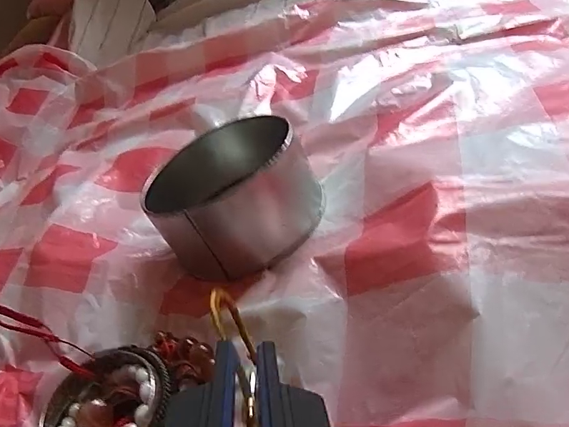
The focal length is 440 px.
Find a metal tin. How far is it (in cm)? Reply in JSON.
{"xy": [234, 200], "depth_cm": 21.5}
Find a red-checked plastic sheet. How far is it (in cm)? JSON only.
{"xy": [555, 277], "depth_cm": 13.8}
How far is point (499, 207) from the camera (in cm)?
16.5
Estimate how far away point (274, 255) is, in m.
0.235
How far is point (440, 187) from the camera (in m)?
0.191
